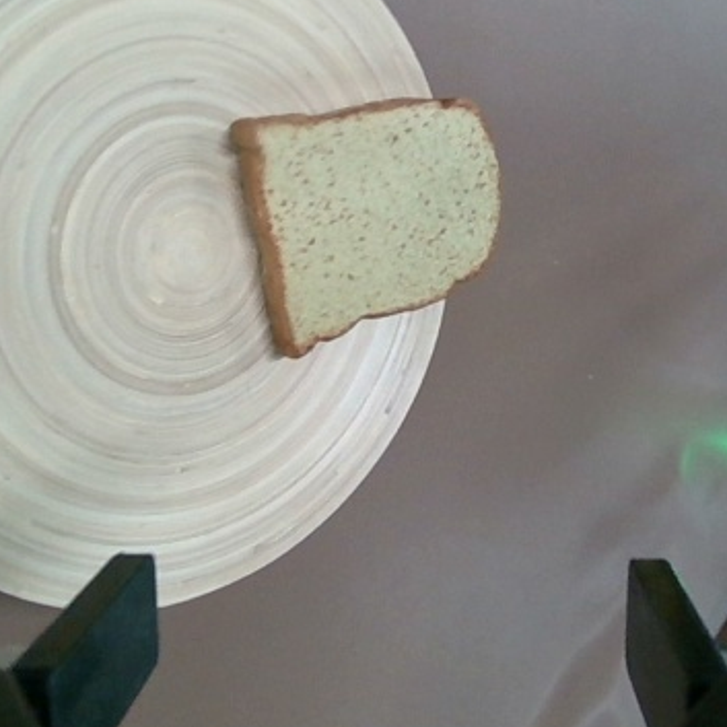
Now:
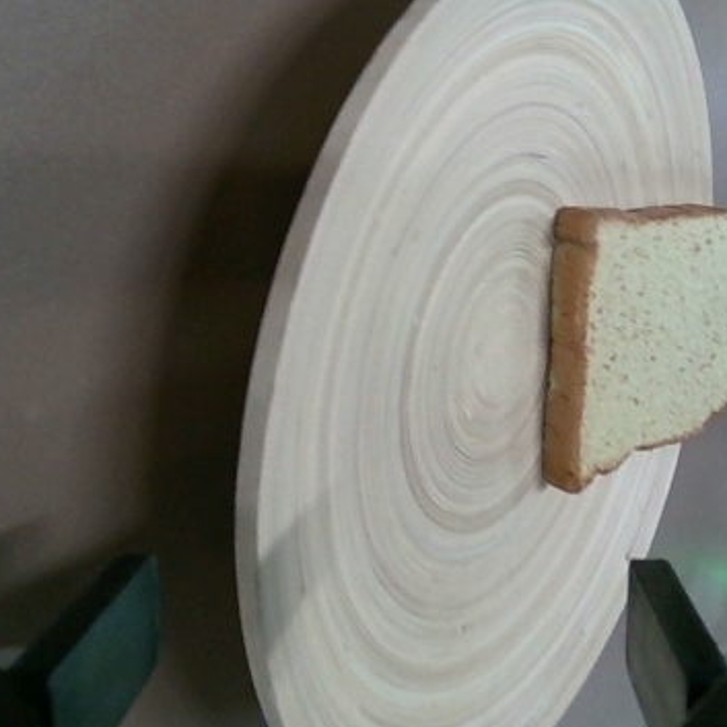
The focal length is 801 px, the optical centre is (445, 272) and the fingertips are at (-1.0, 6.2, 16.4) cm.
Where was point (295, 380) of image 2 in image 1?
out of view
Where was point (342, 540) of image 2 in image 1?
out of view
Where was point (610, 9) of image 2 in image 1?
out of view
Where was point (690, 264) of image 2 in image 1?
[390, 152]
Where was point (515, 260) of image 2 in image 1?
[185, 170]
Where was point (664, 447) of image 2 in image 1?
[404, 314]
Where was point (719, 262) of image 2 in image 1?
[428, 147]
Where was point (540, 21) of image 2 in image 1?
out of view
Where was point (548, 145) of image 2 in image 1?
[194, 69]
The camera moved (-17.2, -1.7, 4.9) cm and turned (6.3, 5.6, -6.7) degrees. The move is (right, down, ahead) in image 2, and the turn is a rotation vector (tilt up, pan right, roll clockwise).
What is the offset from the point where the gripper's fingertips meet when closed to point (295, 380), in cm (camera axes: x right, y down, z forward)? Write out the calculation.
Match in image 1: out of view, so can't triangulate
Depth by eye ≈ 17.1 cm
Right of the camera = (x - centre x) × depth / focal length = (295 - 445) × 17.1 / 801 = -3.2 cm
Down from the camera = (y - centre y) × depth / focal length = (380 - 272) × 17.1 / 801 = 2.3 cm
From the fingertips = (right, down, depth) - fingertips = (-3.2, 2.3, 17.1) - (-1.0, 6.2, 16.4) = (-2.2, -3.9, 0.7) cm
Between the fingers? no
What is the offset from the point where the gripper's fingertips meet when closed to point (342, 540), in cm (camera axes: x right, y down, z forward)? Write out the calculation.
Match in image 1: out of view, so can't triangulate
Depth by eye ≈ 21.8 cm
Right of the camera = (x - centre x) × depth / focal length = (342 - 445) × 21.8 / 801 = -2.8 cm
Down from the camera = (y - centre y) × depth / focal length = (540 - 272) × 21.8 / 801 = 7.3 cm
From the fingertips = (right, down, depth) - fingertips = (-2.8, 7.3, 21.8) - (-1.0, 6.2, 16.4) = (-1.8, 1.1, 5.4) cm
Between the fingers? no
